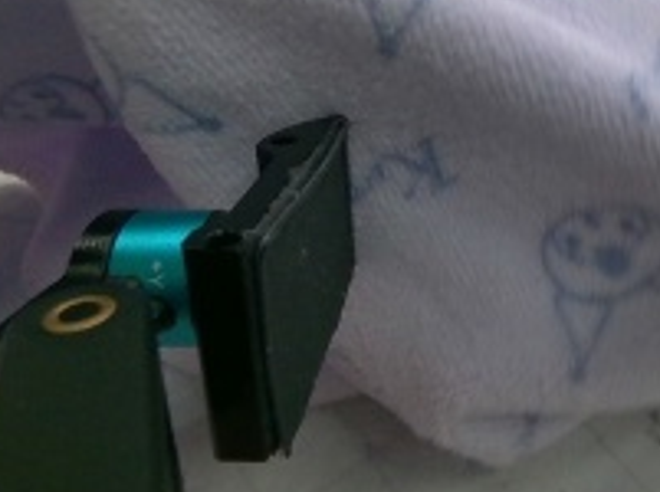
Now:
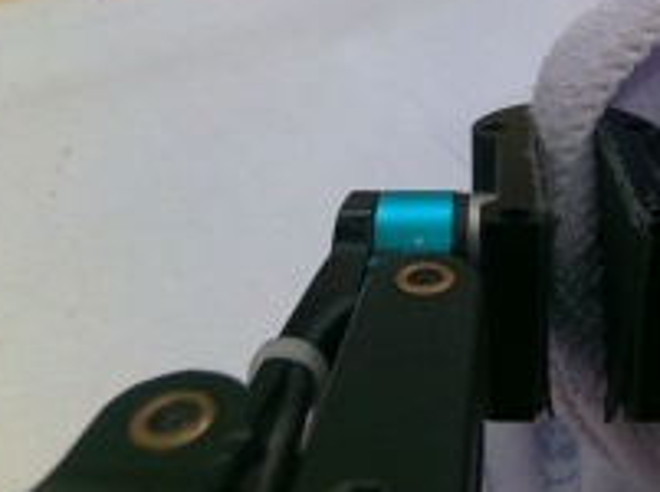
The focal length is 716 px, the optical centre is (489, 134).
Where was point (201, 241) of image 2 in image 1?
out of view
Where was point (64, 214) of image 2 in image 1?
out of view
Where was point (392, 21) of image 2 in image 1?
out of view
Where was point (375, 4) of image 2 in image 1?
out of view
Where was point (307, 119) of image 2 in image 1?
out of view
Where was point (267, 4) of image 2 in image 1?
out of view
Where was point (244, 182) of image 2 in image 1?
out of view
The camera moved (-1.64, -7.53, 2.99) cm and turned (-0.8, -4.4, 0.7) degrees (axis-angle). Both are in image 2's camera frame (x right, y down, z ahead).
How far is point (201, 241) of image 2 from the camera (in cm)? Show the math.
Match in image 1: out of view, so can't triangulate
Estimated depth ≈ 20.0 cm
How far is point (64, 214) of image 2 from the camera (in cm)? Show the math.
Match in image 1: out of view, so can't triangulate
Estimated depth ≈ 20.0 cm
